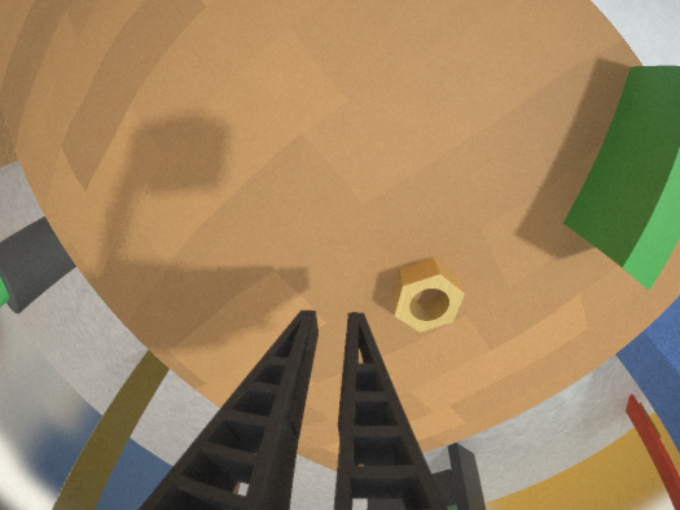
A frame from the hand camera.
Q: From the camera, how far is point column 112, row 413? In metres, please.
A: 0.841
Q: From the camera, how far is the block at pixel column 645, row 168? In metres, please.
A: 0.054
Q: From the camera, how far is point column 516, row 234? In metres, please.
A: 0.103
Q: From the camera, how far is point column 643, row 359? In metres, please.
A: 0.674
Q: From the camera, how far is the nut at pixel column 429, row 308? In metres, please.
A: 0.117
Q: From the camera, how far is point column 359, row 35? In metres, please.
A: 0.076
